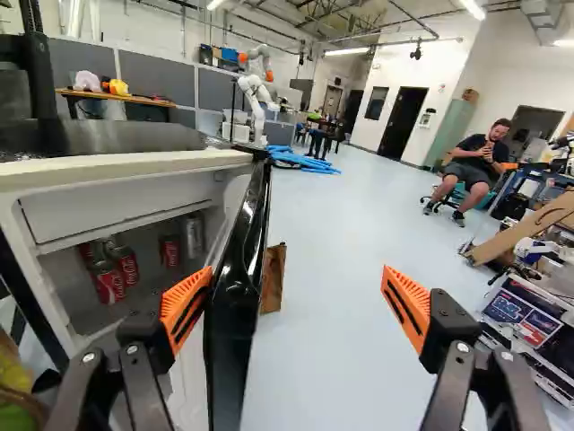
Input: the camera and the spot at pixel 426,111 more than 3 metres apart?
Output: Yes.
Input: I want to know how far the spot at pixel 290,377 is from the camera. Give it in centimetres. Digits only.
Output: 83.7
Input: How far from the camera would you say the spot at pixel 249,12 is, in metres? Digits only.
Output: 6.281
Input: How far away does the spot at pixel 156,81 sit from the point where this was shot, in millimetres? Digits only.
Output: 2589
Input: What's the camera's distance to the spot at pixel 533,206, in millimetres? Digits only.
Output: 3507
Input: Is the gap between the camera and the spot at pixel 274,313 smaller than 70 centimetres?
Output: No.
